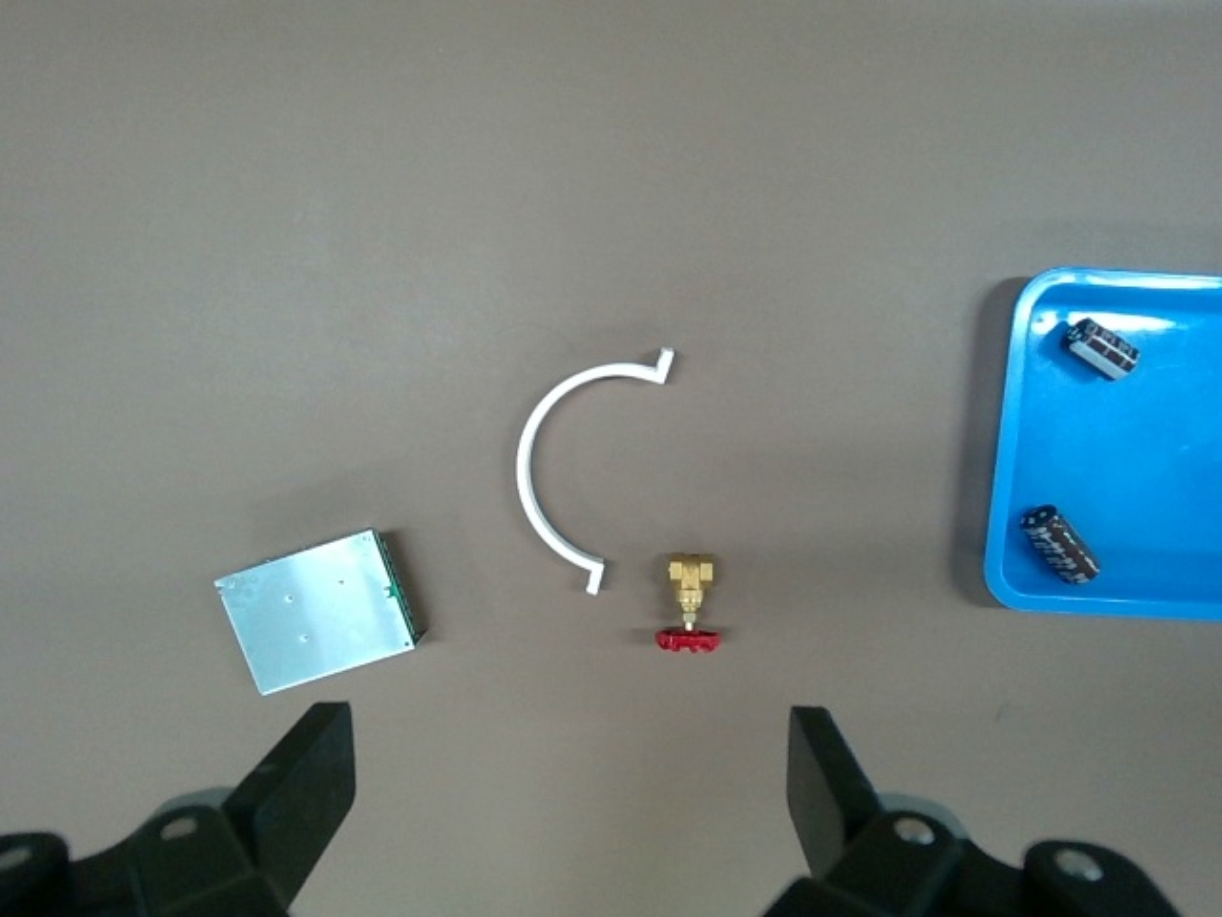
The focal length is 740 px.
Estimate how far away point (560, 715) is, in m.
0.616
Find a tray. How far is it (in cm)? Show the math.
Pixel: (1116, 478)
Opposite edges: (1100, 616), (1117, 270)
Span in pixels = √((1117 - 1100)² + (616 - 270)²) = 346 px
Physical span ≈ 26.4 cm
Depth = focal length × physical span / span in pixels = 740 × 26.4 / 346 = 56.5 cm
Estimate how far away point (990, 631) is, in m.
0.609
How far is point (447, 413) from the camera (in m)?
0.587
